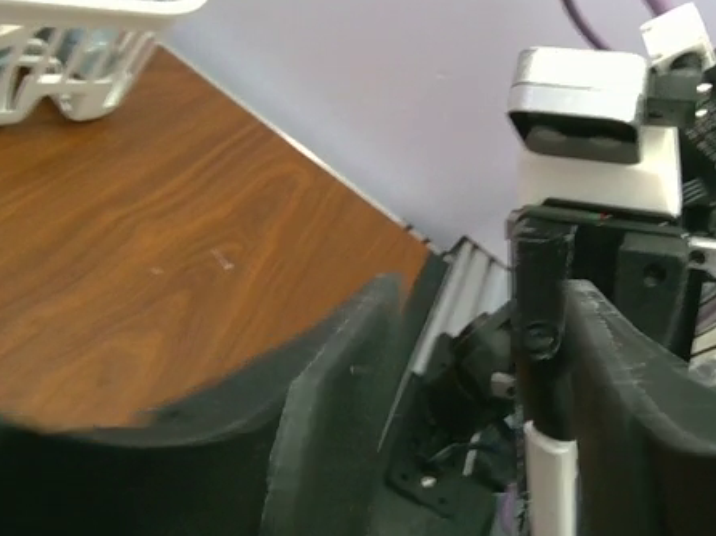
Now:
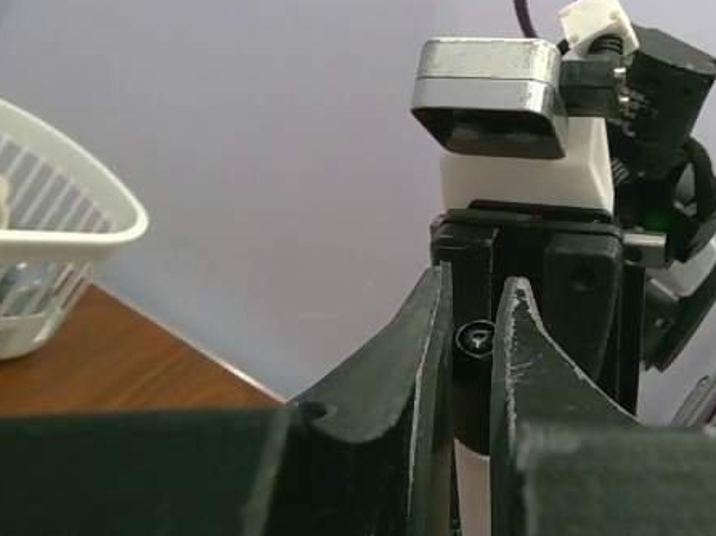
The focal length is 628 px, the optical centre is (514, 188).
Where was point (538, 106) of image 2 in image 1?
moved
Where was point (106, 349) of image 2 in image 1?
[177, 117]
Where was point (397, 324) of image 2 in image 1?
on the gripper
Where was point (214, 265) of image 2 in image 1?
[281, 39]
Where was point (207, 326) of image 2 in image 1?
[276, 101]
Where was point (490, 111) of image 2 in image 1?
moved
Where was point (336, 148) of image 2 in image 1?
out of view
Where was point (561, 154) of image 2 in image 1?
moved
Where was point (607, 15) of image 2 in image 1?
moved
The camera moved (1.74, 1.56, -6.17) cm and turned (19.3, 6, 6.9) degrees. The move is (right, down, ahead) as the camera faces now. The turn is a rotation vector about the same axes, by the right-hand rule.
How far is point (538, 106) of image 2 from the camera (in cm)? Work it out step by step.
In image 1: it moved, so can't triangulate
Estimated depth ≈ 16.8 cm
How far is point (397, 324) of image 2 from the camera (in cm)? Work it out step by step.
In image 1: it moves with the camera, so can't triangulate
Estimated depth ≈ 10.9 cm
